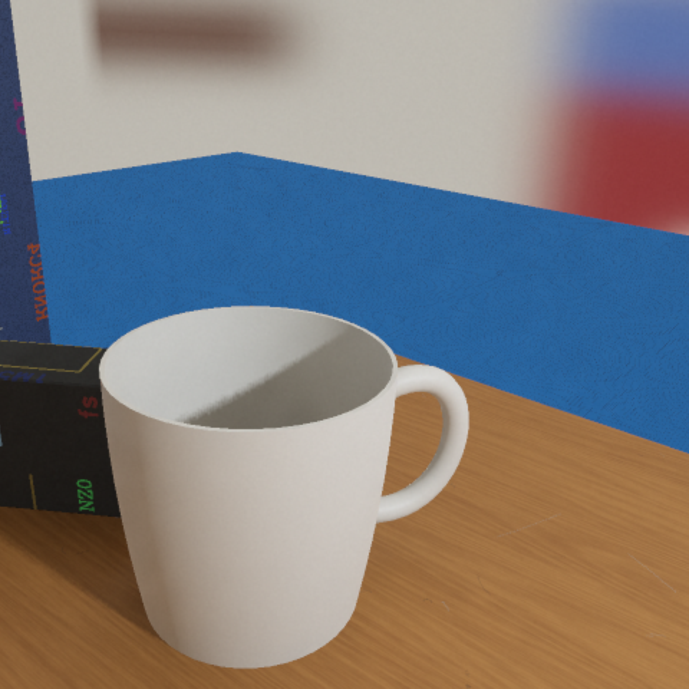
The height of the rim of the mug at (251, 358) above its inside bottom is 8.9 cm.
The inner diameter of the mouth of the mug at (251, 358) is 9.2 cm.
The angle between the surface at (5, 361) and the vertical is 90°.
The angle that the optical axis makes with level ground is 23°.
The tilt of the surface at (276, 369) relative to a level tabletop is 87°.
